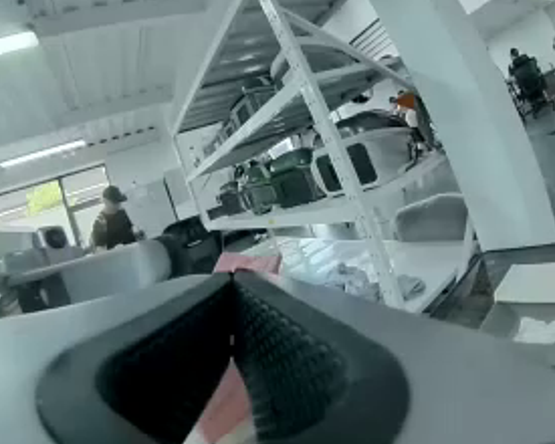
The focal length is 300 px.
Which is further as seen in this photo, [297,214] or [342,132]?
[297,214]

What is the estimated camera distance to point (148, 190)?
14.475 feet

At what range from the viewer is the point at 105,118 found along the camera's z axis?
309.2cm

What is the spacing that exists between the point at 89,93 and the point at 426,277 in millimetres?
3329

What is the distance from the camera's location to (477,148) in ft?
2.928

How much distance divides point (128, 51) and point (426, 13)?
2.485m

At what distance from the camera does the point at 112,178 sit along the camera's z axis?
13.908 feet

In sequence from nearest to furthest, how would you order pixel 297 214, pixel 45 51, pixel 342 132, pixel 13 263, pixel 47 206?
pixel 13 263, pixel 342 132, pixel 297 214, pixel 45 51, pixel 47 206

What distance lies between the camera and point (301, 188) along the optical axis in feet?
4.223

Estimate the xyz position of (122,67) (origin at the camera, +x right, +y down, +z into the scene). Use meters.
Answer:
(-1.514, -1.420, 2.439)

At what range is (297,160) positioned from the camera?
4.048ft

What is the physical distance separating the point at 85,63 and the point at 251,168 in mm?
1973

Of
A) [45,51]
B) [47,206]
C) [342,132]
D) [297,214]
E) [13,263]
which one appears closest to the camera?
[13,263]

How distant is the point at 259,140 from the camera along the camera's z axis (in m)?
1.656

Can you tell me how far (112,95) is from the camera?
2.929 metres

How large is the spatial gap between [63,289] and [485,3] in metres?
6.312

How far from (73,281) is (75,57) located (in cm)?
272.7

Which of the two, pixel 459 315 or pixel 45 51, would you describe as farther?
pixel 45 51

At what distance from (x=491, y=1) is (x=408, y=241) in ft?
17.158

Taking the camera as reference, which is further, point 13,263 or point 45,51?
point 45,51

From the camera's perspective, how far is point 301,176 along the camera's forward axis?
1.250 meters

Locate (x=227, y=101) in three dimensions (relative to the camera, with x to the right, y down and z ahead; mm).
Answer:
(-327, -775, 1874)

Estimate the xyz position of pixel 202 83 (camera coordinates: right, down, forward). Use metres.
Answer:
(-0.385, -0.701, 1.430)
